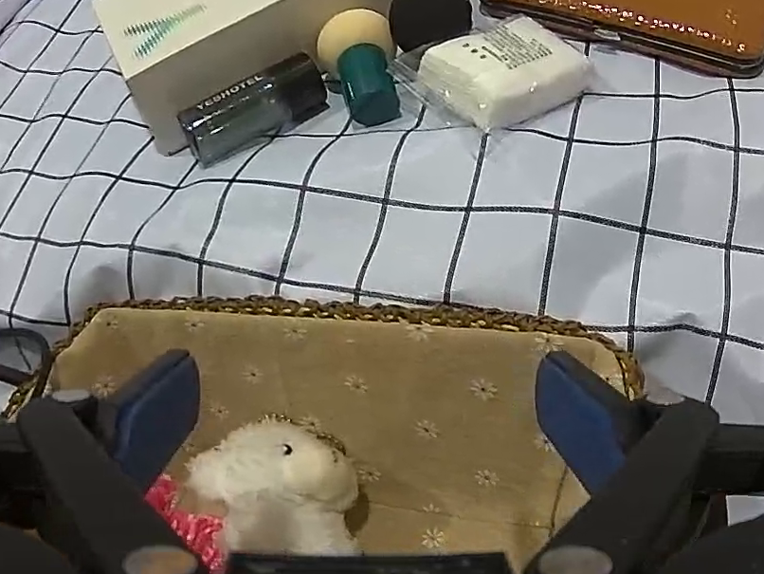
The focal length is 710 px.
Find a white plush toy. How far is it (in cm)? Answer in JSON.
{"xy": [283, 482], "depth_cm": 22.6}
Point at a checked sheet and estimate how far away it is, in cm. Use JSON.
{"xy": [639, 231], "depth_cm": 25.0}
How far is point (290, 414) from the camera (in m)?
0.279
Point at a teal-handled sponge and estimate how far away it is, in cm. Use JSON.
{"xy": [359, 60], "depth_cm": 31.6}
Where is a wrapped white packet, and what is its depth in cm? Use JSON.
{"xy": [506, 83], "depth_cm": 27.8}
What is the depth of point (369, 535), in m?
0.267
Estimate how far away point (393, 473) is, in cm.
27.0
